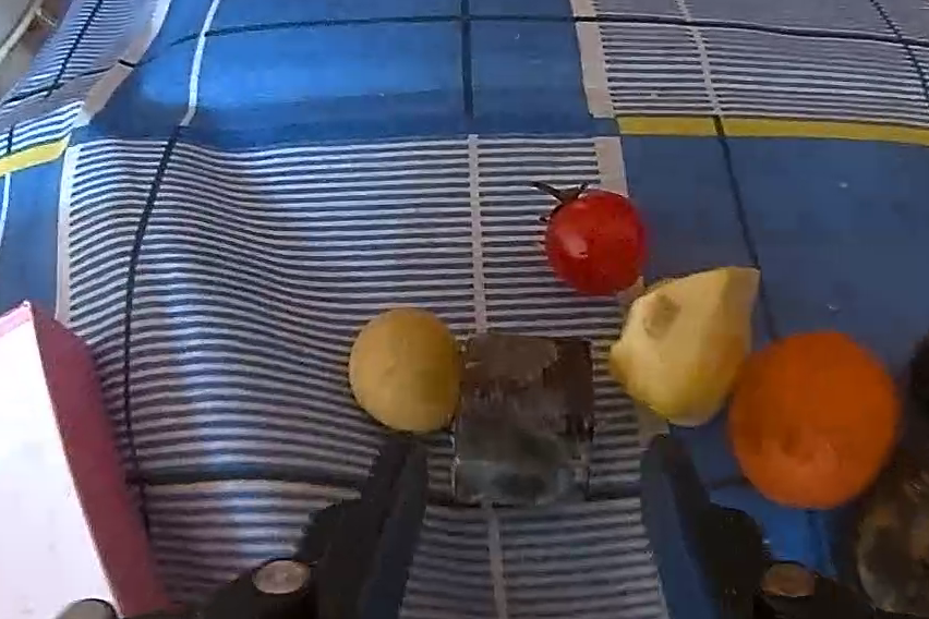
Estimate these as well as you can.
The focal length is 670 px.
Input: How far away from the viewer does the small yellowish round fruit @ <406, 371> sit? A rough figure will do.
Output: 6 inches
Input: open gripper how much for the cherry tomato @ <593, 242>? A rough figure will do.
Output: 1 inch
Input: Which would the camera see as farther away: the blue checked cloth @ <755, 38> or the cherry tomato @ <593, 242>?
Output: the blue checked cloth
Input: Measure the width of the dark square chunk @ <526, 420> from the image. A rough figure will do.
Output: 1 inch
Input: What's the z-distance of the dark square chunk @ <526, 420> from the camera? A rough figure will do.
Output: 5 inches
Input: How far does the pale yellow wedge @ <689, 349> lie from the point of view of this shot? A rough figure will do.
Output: 5 inches
